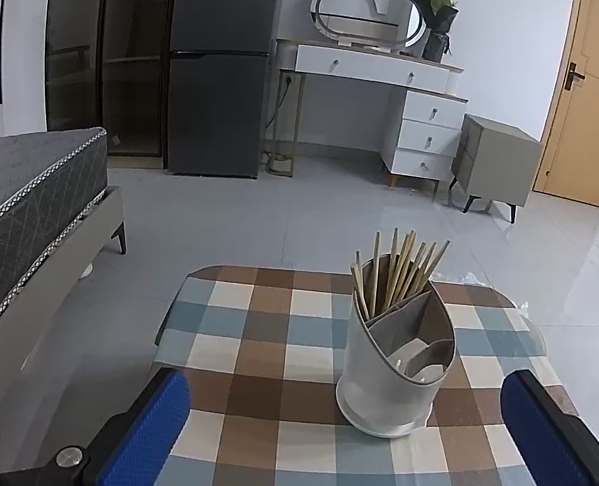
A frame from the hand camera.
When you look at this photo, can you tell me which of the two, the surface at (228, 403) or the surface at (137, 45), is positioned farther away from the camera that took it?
The surface at (137, 45)
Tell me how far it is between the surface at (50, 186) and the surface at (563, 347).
1.55m
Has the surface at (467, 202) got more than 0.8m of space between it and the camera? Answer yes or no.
Yes
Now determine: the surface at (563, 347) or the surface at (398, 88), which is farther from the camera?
The surface at (398, 88)
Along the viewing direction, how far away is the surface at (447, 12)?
1.77m
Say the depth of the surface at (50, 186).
0.79m
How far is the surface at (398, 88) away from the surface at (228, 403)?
1.95m
